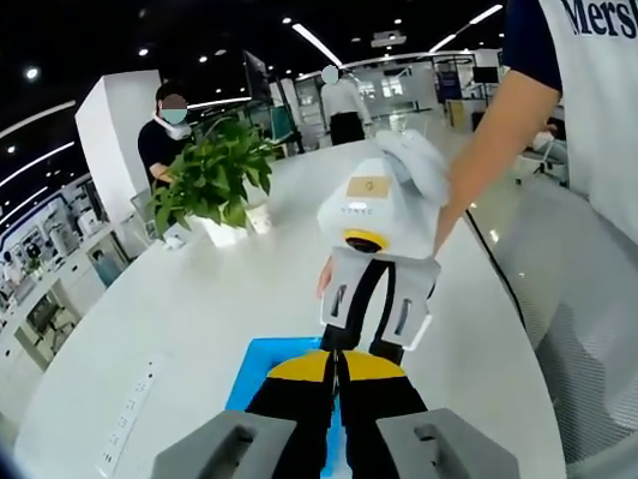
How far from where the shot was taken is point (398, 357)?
0.163m

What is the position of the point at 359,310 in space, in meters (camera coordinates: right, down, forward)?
(0.030, 0.054, 0.186)

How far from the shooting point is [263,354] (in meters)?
0.305

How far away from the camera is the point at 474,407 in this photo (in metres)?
0.186

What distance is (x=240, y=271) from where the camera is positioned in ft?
1.853

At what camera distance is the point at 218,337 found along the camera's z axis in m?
0.391

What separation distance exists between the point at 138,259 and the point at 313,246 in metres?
0.798

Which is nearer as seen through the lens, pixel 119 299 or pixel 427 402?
pixel 427 402

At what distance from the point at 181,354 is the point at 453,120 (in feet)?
18.303

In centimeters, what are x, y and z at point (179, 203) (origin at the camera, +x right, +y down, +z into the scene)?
(-35.4, -9.0, 56.9)

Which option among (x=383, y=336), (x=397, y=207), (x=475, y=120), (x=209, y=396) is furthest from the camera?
(x=475, y=120)

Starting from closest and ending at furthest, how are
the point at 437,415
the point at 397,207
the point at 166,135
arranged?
the point at 437,415, the point at 397,207, the point at 166,135

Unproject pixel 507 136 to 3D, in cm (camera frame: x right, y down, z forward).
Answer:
(18.1, -10.1, 18.0)

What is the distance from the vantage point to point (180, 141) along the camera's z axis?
1.205m

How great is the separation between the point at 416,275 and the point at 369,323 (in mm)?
196

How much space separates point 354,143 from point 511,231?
1.372 m

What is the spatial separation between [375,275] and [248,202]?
1.806 feet

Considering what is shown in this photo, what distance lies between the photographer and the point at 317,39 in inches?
142.26

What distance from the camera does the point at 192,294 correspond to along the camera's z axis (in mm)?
532

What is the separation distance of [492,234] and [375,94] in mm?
4532

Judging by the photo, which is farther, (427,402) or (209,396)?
(209,396)

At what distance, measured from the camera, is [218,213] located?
583 mm

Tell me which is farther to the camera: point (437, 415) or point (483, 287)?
point (483, 287)
